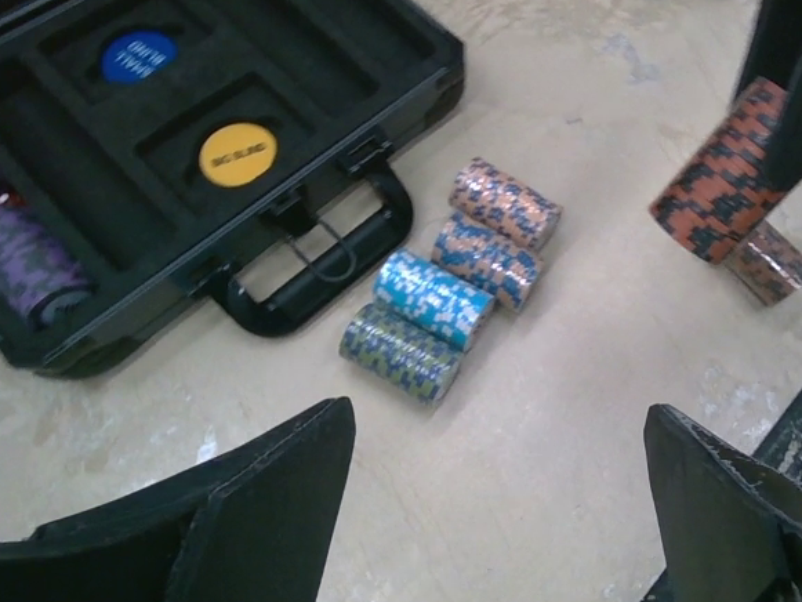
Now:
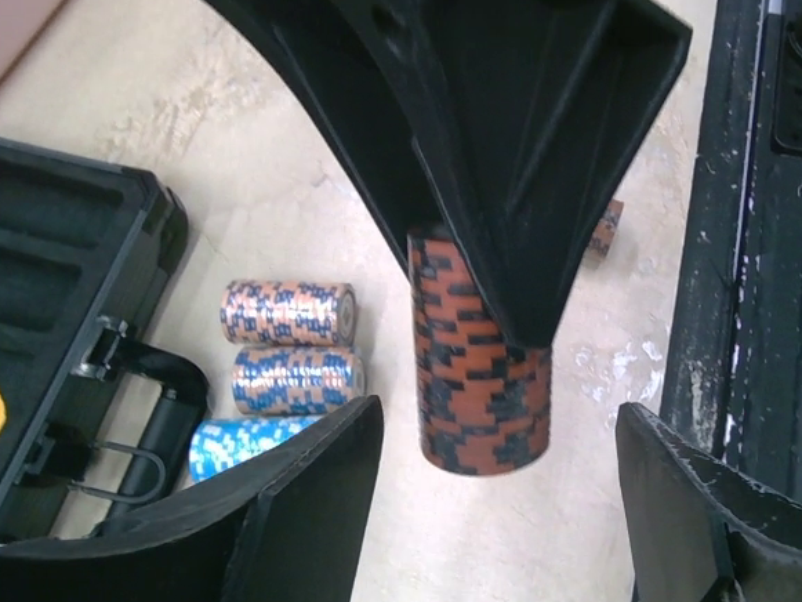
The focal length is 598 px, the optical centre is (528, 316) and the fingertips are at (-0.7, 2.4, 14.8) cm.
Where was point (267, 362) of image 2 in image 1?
[474, 230]
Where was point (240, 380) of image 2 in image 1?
[447, 231]
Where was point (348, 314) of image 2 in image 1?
[547, 232]
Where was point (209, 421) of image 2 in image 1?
[405, 249]
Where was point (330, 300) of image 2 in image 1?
[546, 211]
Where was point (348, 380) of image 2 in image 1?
[528, 280]
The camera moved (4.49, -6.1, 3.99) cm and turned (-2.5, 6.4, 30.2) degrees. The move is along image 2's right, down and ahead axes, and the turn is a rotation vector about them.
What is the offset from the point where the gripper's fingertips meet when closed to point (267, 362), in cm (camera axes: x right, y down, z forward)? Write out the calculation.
Match in image 1: (474, 230)
Lens distortion: small
With the camera's turn undone = (474, 230) rotated by (2.5, -6.4, -30.2) degrees = (364, 260)
Disparity in y = 260 - 362 = -102 px
Pixels from centre = 260 - 316 = -56 px
Depth = (focal length * move down - pixels from centre * move ahead) / disparity = (598 * (-6.1) - (-56) * 3.99) / (-102) = (-3647.8 - (-223.44)) / (-102) = -3424.36 / (-102) = 33.6 cm
Right of the camera = (x - centre x) * depth / focal length = (267 - 528) * 33.6 / 598 = -14.7 cm
Down from the camera = (y - centre y) * depth / focal length = (362 - 316) * 33.6 / 598 = 2.6 cm
From the fingertips = (right, down, depth) - fingertips = (-14.7, 2.6, 33.6) - (-0.7, 2.4, 14.8) = (-14.0, 0.2, 18.8) cm
Between the fingers? no
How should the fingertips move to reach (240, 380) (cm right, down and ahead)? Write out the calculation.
Match in image 1: (447, 231)
Lens distortion: small
With the camera's turn undone = (447, 231) rotated by (2.5, -6.4, -30.2) degrees = (340, 275)
Disparity in y = 275 - 380 = -105 px
Pixels from centre = 275 - 316 = -41 px
Depth = (focal length * move down - pixels from centre * move ahead) / disparity = (598 * (-6.1) - (-41) * 3.99) / (-105) = (-3647.8 - (-163.59)) / (-105) = -3484.21 / (-105) = 33.2 cm
Right of the camera = (x - centre x) * depth / focal length = (240 - 528) * 33.2 / 598 = -16.0 cm
Down from the camera = (y - centre y) * depth / focal length = (380 - 316) * 33.2 / 598 = 3.6 cm
From the fingertips = (right, down, depth) - fingertips = (-16.0, 3.6, 33.2) - (-0.7, 2.4, 14.8) = (-15.3, 1.2, 18.4) cm
Between the fingers? no
